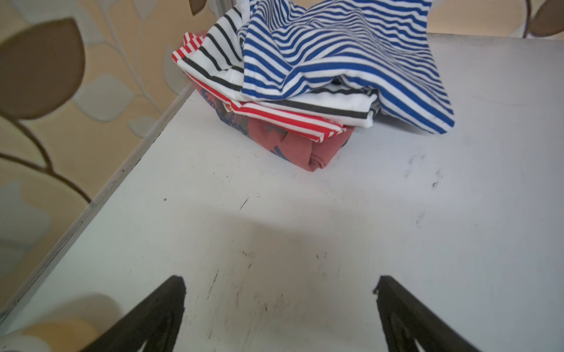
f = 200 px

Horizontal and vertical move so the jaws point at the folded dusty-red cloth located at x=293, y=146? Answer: right by 11mm and up by 25mm
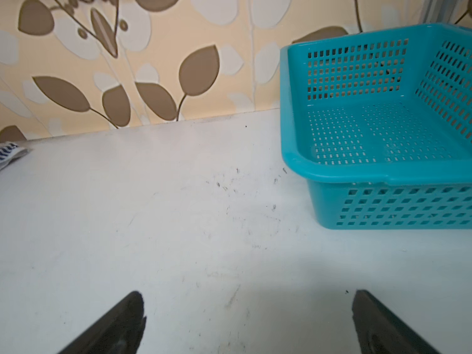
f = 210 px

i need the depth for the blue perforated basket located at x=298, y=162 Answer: 168mm
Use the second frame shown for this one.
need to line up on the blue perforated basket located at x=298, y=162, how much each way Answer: right by 42mm and up by 28mm
